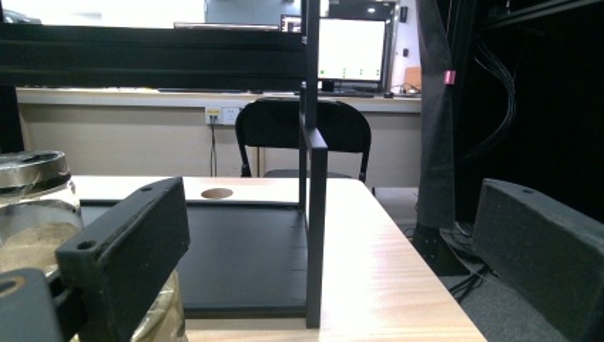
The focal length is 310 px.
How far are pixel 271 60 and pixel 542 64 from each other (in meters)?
1.129

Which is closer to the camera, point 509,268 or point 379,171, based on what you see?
point 509,268

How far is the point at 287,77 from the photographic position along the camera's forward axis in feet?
1.148

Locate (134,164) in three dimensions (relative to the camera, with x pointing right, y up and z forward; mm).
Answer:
(-856, 39, 1598)

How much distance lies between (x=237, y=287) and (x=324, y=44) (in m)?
1.710

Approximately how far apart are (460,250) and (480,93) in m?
0.710

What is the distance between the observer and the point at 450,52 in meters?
1.199

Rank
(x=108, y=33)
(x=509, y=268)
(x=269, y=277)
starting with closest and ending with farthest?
1. (x=509, y=268)
2. (x=269, y=277)
3. (x=108, y=33)

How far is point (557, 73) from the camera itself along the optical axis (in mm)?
999

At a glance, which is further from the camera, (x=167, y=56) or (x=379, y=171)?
(x=379, y=171)

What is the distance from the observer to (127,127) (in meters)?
1.541

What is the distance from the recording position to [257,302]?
0.721ft

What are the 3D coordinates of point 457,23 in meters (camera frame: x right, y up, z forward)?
(0.591, 0.560, 1.164)

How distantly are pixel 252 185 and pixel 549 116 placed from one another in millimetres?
1058

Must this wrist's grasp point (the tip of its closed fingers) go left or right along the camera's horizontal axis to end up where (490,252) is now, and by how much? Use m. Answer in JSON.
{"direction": "right", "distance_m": 0.046}

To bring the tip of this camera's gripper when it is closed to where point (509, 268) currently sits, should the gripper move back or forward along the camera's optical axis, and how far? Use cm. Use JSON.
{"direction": "back", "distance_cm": 2.9}

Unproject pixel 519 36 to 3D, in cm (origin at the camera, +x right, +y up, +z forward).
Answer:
(79.3, 49.4, 112.3)

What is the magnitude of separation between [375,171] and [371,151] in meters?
0.108

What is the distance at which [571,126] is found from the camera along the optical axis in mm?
961

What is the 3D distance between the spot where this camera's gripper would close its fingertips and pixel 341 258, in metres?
0.199

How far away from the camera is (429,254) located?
1.368 meters

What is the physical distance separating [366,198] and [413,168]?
124.6cm

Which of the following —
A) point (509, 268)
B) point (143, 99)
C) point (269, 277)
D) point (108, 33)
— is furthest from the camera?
point (143, 99)

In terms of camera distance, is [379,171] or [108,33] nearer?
[108,33]

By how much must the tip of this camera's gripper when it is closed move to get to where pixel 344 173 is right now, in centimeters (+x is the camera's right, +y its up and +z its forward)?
(21.5, 0.2, 151.5)

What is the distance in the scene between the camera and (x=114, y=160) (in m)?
1.589

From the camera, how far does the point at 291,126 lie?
997mm
